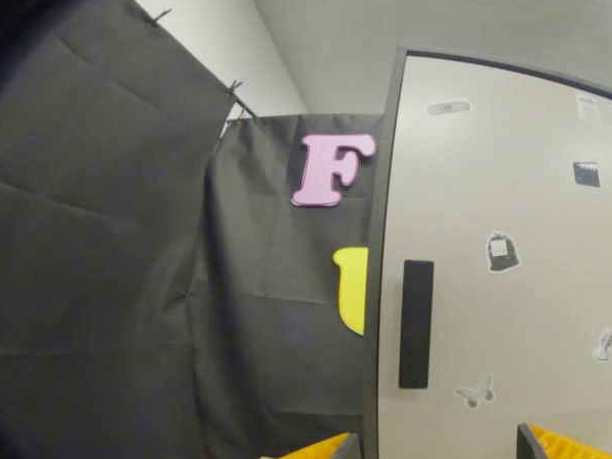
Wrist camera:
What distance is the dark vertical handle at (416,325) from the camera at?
35.6 centimetres
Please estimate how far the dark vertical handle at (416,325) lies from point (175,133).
116.1 centimetres
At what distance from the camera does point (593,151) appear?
34.8 centimetres
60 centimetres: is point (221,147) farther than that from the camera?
Yes
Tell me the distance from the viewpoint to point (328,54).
247.1 centimetres
